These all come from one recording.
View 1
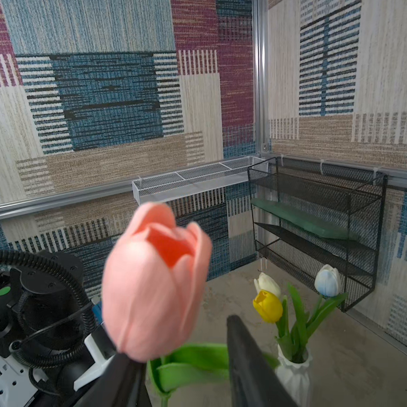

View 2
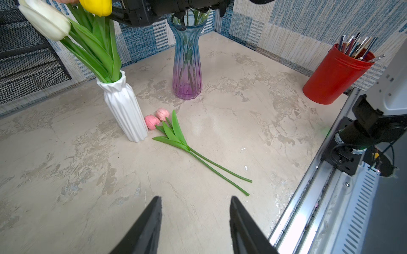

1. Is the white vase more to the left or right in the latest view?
left
